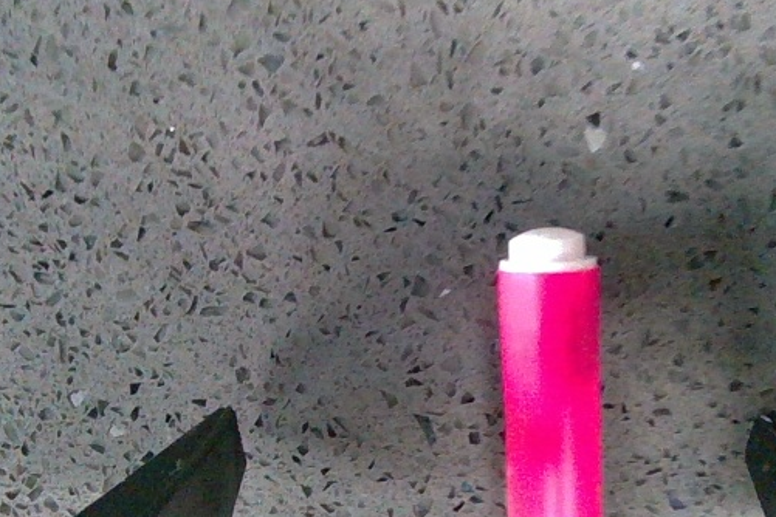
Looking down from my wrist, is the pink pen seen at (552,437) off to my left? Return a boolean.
False
